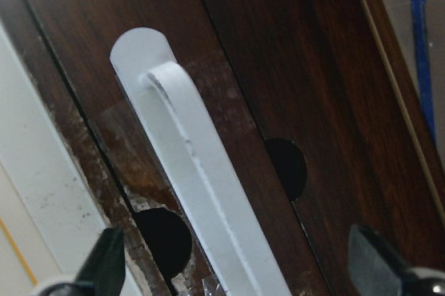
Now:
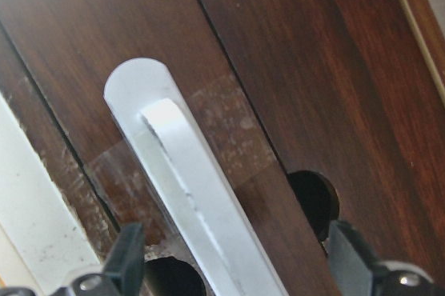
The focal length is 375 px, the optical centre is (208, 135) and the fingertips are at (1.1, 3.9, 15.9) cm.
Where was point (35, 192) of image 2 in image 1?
[40, 143]
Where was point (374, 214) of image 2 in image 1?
[335, 180]
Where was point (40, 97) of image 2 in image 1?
[51, 55]
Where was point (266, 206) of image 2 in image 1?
[246, 167]
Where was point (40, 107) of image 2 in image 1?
[51, 64]
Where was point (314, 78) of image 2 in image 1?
[290, 59]
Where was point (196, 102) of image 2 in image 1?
[190, 71]
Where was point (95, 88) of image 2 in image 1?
[102, 51]
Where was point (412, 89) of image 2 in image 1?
[368, 75]
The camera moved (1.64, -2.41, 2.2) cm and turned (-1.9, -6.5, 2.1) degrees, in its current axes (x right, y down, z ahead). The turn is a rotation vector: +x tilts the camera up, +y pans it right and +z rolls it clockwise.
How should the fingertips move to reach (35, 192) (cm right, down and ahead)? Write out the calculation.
In image 1: (40, 143)
Lens distortion: small
Without the rotation = (40, 143) rotated by (1.9, 6.5, -2.1) degrees = (89, 136)
Parallax in y = 136 − 192 = -56 px
Pixels from centre = 136 − 135 = 1 px
Depth = (focal length × move down − pixels from centre × move ahead) / parallax = (375 × (-2.41) − 1 × 2.2) / (-56) = (-903.75 − 2.2) / (-56) = -905.95 / (-56) = 16.2 cm
Right of the camera = (x − centre x) × depth / focal length = (35 − 208) × 16.2 / 375 = -7.5 cm
Down from the camera = (y − centre y) × depth / focal length = (192 − 135) × 16.2 / 375 = 2.5 cm
Offset = (right, down, depth) − fingertips = (-7.5, 2.5, 16.2) − (1.1, 3.9, 15.9) = (-8.6, -1.4, 0.3) cm
Is that point where the fingertips would close? no
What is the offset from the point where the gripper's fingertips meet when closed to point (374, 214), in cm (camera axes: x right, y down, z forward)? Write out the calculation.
In image 1: (335, 180)
Lens distortion: small
Without the rotation = (335, 180) rotated by (1.9, 6.5, -2.1) degrees = (385, 164)
Parallax in y = 164 − 214 = -50 px
Pixels from centre = 164 − 135 = 29 px
Depth = (focal length × move down − pixels from centre × move ahead) / parallax = (375 × (-2.41) − 29 × 2.2) / (-50) = (-903.75 − 63.8) / (-50) = -967.55 / (-50) = 19.4 cm
Right of the camera = (x − centre x) × depth / focal length = (374 − 208) × 19.4 / 375 = 8.6 cm
Down from the camera = (y − centre y) × depth / focal length = (214 − 135) × 19.4 / 375 = 4.1 cm
Offset = (right, down, depth) − fingertips = (8.6, 4.1, 19.4) − (1.1, 3.9, 15.9) = (7.5, 0.2, 3.5) cm
Is that point where the fingertips would close? no
